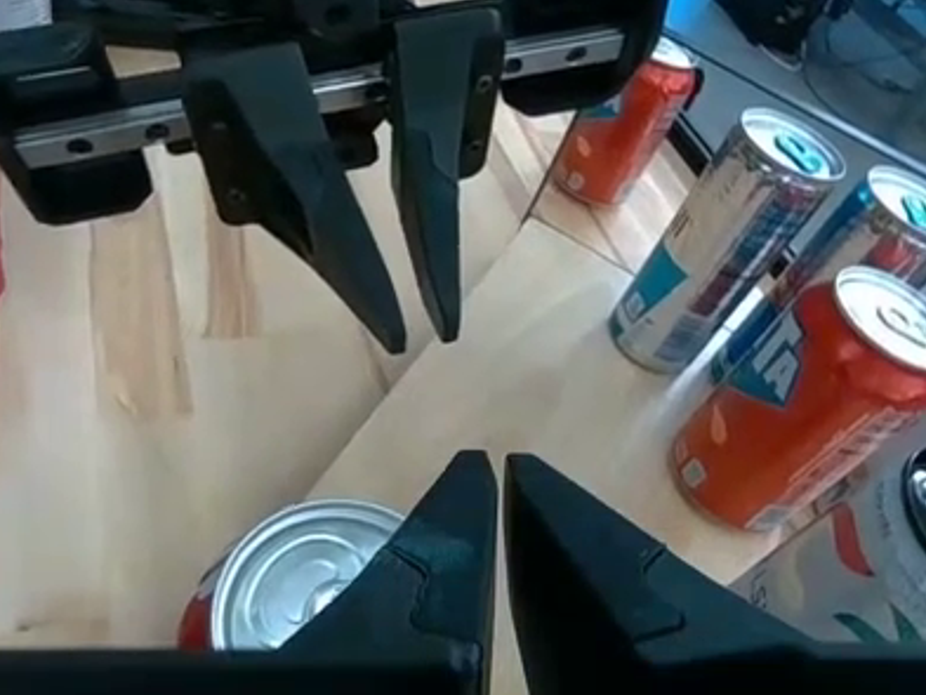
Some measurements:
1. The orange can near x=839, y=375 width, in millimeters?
61
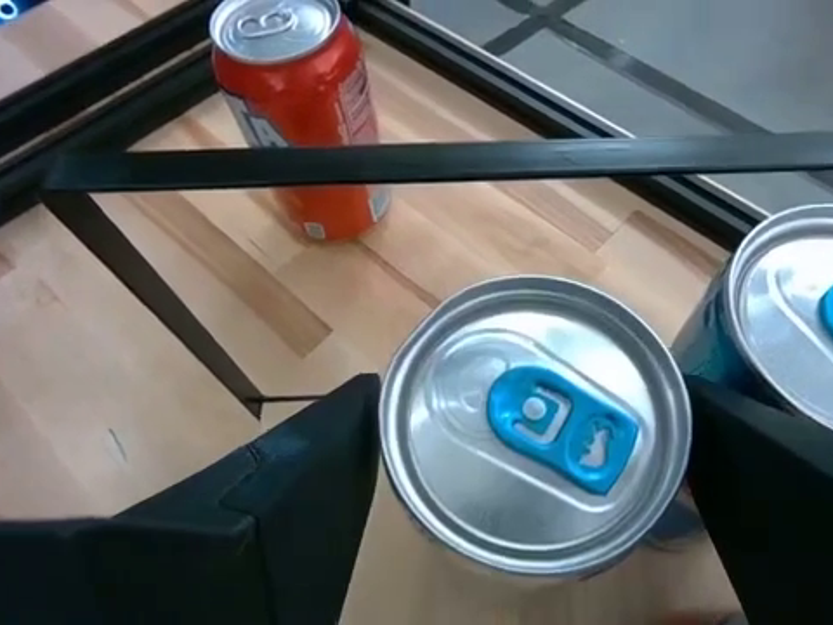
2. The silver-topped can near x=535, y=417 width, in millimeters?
49
